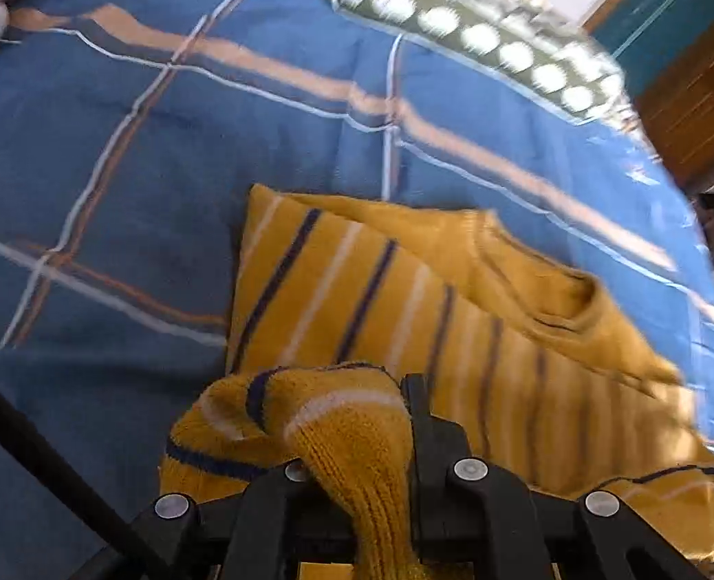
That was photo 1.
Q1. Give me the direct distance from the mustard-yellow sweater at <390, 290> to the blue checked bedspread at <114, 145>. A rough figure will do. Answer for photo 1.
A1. 7 inches.

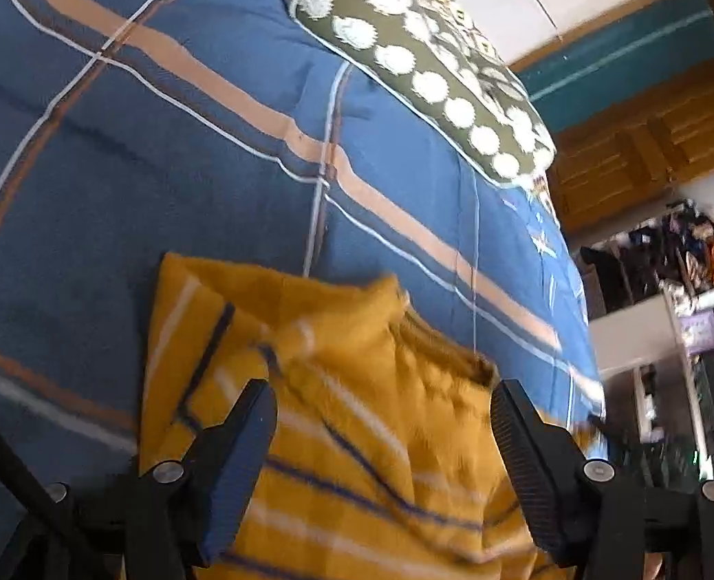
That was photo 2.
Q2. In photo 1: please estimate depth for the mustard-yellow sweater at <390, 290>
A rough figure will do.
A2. 8 inches.

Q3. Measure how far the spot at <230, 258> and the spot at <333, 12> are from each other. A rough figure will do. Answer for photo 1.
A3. 13 inches.

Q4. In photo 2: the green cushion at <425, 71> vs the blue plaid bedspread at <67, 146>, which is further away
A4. The green cushion.

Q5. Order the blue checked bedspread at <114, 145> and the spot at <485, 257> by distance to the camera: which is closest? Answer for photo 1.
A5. The blue checked bedspread at <114, 145>.

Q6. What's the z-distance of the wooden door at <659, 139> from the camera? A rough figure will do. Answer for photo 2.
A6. 85 inches.

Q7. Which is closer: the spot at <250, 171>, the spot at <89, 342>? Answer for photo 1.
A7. The spot at <89, 342>.

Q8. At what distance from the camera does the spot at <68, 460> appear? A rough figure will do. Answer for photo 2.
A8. 5 inches.

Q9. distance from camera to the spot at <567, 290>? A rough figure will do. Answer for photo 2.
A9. 26 inches.

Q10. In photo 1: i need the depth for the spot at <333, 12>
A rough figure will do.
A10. 15 inches.

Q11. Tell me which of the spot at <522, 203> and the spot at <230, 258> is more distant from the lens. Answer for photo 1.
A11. The spot at <522, 203>.

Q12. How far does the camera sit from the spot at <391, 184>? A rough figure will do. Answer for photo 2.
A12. 14 inches.

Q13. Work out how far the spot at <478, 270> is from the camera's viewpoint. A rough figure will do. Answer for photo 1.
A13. 11 inches.

